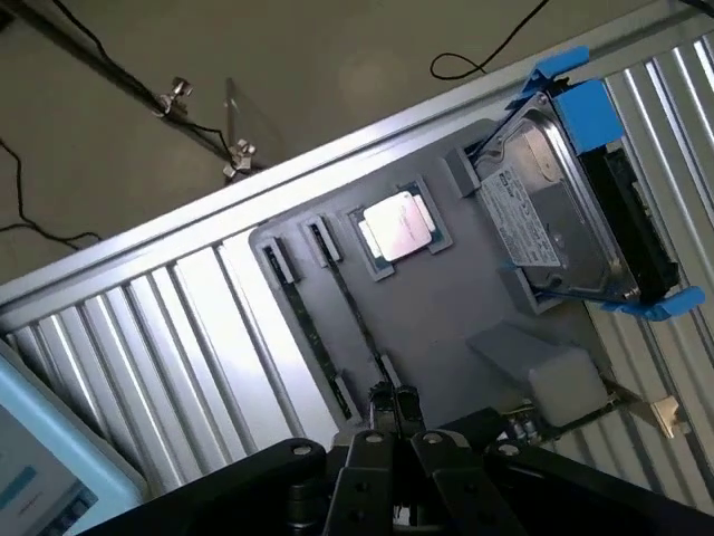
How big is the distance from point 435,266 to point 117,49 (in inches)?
48.65

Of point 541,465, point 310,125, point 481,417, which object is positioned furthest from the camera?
point 310,125

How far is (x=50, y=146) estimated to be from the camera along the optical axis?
1.158 metres

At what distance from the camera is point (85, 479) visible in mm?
302

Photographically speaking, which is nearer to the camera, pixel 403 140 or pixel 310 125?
pixel 403 140

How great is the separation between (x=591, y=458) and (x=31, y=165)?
4.590 feet

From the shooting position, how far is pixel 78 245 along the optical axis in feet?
3.779

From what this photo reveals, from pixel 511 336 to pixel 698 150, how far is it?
0.219 meters

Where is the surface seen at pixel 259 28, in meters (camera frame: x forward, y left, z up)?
(1.152, 0.256, 0.646)

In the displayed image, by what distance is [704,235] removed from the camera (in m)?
0.332

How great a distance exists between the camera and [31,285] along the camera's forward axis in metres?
0.338

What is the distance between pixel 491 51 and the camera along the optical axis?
1.139 meters

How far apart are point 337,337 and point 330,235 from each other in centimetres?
7.7

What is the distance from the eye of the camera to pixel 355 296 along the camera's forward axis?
0.330 metres

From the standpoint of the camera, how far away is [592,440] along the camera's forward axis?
0.335 metres

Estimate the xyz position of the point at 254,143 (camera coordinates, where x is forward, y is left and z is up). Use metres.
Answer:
(1.150, 0.266, 0.339)

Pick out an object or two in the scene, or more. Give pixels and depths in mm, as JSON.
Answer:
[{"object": "silver processor", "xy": [399, 227], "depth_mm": 316}]

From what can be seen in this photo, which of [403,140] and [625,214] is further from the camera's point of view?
[403,140]
